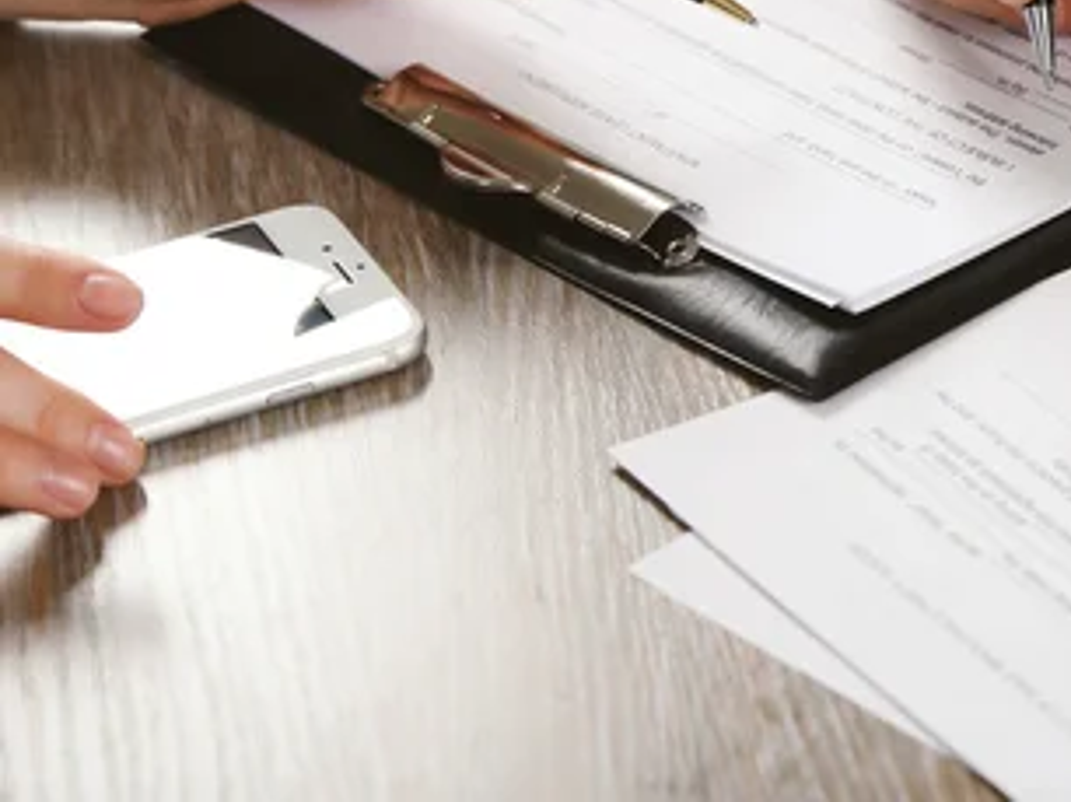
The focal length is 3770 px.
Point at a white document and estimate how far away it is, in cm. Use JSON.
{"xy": [946, 92], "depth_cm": 84.3}
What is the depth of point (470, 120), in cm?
82.8
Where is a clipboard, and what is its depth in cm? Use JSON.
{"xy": [747, 299], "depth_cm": 78.4}
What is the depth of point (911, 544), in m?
0.727
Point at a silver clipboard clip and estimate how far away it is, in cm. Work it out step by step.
Pixel: (537, 166)
Edge pixels: (372, 85), (698, 250)
Size in the image = sqrt((698 - 372)^2 + (250 - 85)^2) = 365 px
True size ≈ 7.9 cm
Distance from the camera = focal length * true size / size in the image = 3770 * 7.9 / 365 = 81.6 cm
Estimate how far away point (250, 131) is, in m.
0.845
